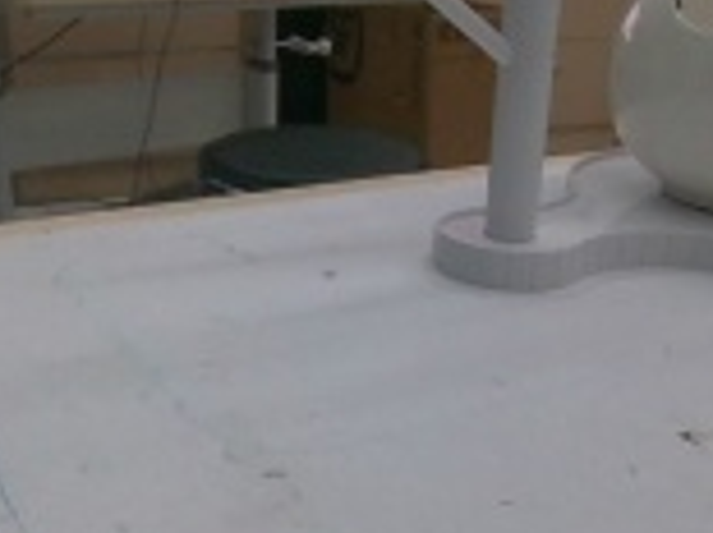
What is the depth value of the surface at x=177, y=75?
201.5 centimeters

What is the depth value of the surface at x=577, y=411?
28.7 centimeters

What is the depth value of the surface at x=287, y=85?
222.7 centimeters

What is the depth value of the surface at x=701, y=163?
41.4 centimeters

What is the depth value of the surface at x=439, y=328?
33.8 centimeters

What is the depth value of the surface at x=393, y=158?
129.9 centimeters

